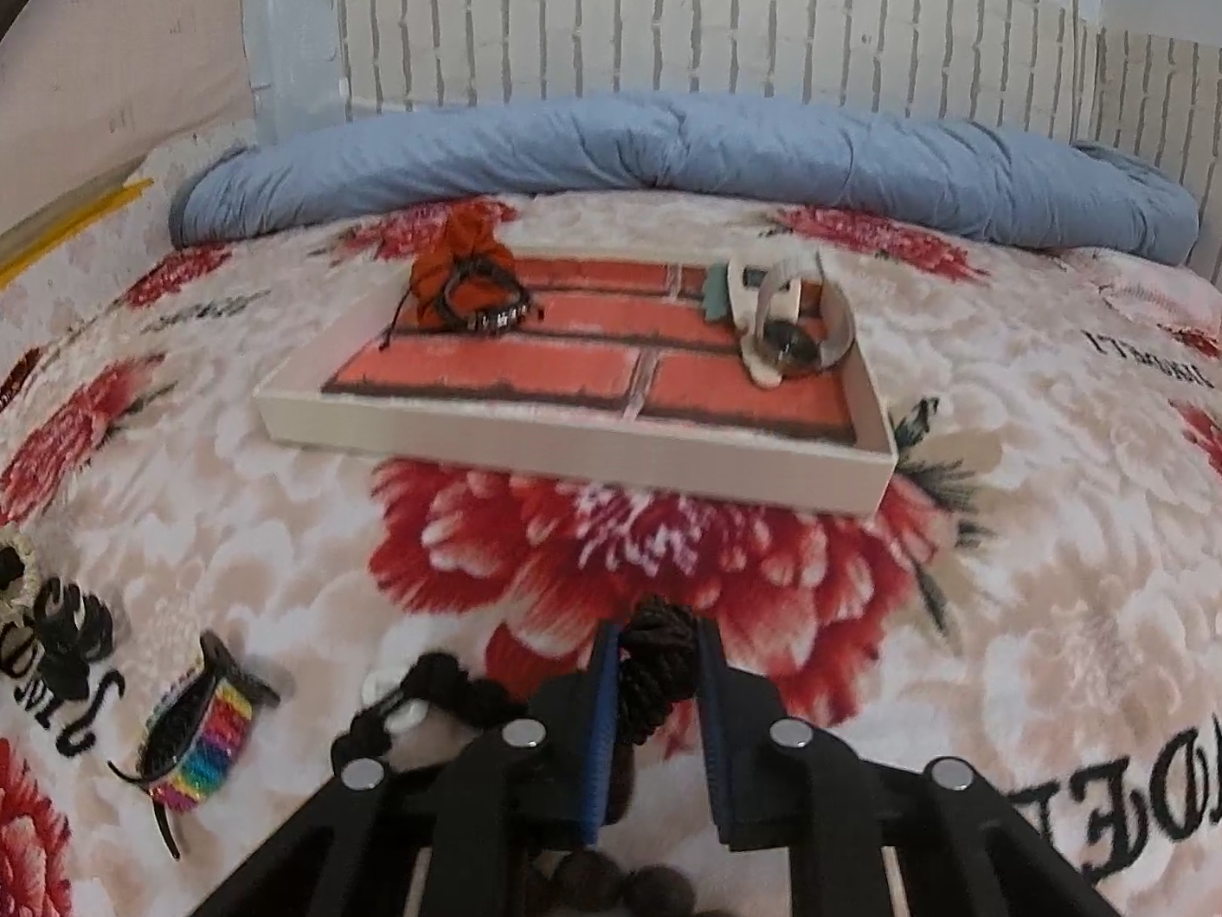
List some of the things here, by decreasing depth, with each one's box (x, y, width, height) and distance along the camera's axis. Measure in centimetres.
- rolled blue blanket: [170, 93, 1029, 171], 60.4 cm
- orange fabric pouch: [409, 203, 107, 127], 35.3 cm
- white shallow box: [254, 269, 643, 248], 21.6 cm

